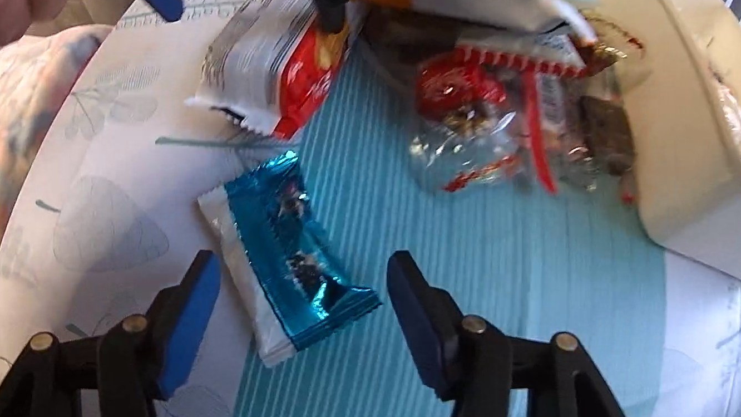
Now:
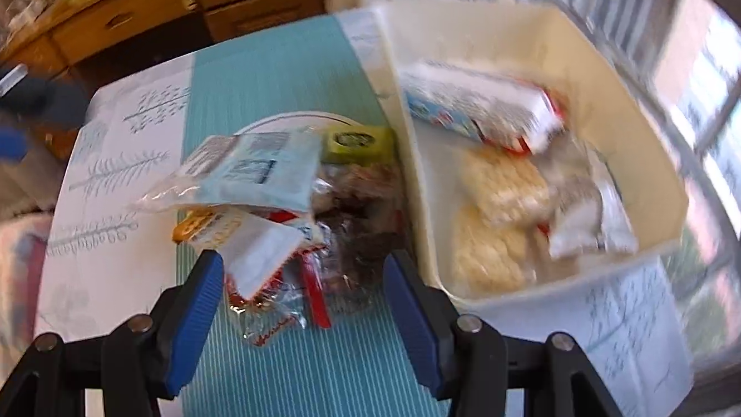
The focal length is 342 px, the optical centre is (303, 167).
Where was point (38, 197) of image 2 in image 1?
hidden
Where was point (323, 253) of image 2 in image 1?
[546, 98]
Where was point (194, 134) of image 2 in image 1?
out of view
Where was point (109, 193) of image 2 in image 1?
out of view
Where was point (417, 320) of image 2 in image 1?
on the gripper
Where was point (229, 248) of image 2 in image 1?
out of view
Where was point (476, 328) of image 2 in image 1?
on the gripper
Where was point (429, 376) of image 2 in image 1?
on the gripper
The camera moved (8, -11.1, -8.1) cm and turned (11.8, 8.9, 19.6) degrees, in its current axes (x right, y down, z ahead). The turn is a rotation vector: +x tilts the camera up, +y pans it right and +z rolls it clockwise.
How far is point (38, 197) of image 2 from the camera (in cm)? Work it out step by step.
Match in image 1: hidden, so can't triangulate
Depth by eye: about 111.4 cm
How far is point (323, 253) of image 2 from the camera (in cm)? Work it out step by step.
Match in image 1: (546, 98)
Lens distortion: too large to triangulate
Depth by eye: about 26.0 cm
